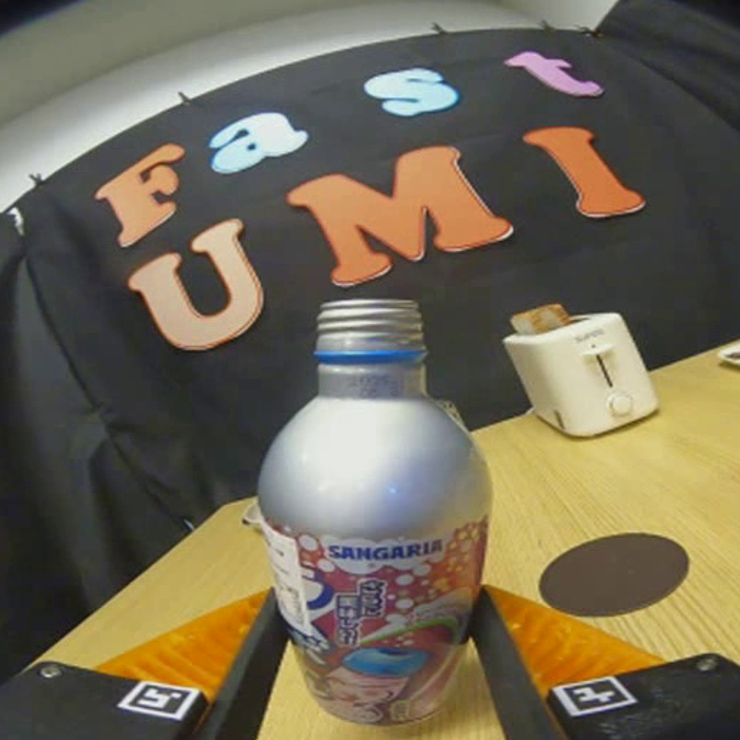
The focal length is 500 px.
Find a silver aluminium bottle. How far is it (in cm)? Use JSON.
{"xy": [375, 499], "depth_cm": 10.2}
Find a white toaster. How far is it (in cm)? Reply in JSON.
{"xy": [582, 373], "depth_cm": 44.0}
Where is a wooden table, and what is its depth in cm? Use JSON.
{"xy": [726, 471], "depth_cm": 26.2}
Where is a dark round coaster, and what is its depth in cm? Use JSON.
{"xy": [614, 574], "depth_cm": 22.1}
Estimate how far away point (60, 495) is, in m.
0.786
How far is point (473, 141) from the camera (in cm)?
65.3
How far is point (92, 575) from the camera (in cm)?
76.7
